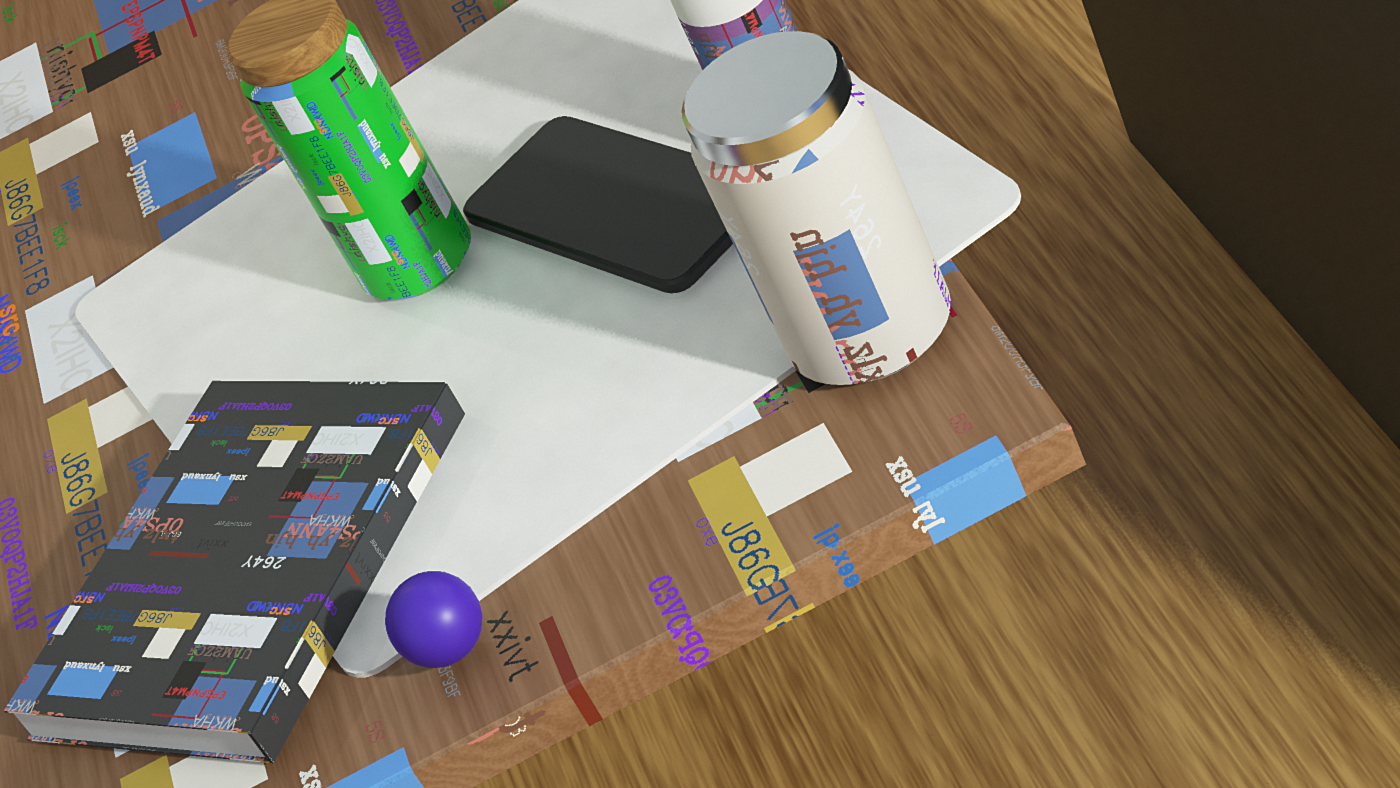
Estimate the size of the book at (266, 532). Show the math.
Physical size ≈ 20.0 cm
Opposite edges: (130, 749), (361, 382)
Size in pixels = √((361 − 130)² + (749 − 382)²) = 434 px
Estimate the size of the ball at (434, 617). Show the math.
Physical size ≈ 3.9 cm
Opposite edges: (434, 571), (434, 667)
Size in pixels = 667 − 571 = 96 px
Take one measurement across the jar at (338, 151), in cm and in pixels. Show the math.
Physical size ≈ 5.9 cm
Opposite edges: (295, 176), (404, 114)
Size in pixels = √((404 − 295)² + (176 − 114)²) = 125 px
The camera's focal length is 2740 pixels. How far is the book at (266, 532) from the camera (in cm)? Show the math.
Depth = focal length × physical size / size in pixels = 2740 × 20.0 / 434 = 126.3 cm
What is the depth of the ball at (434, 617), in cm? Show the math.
Depth = focal length × physical size / size in pixels = 2740 × 3.9 / 96 = 111.3 cm
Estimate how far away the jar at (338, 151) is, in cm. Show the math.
Depth = focal length × physical size / size in pixels = 2740 × 5.9 / 125 = 129.3 cm
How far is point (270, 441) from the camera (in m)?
1.248
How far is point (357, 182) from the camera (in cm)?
127.0
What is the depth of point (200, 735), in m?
1.136
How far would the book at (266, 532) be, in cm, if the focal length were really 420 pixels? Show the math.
Depth = focal length × physical size / size in pixels = 420 × 20.0 / 434 = 19.4 cm
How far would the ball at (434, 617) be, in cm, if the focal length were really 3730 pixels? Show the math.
Depth = focal length × physical size / size in pixels = 3730 × 3.9 / 96 = 151.5 cm
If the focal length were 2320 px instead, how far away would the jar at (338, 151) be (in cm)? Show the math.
Depth = focal length × physical size / size in pixels = 2320 × 5.9 / 125 = 109.5 cm
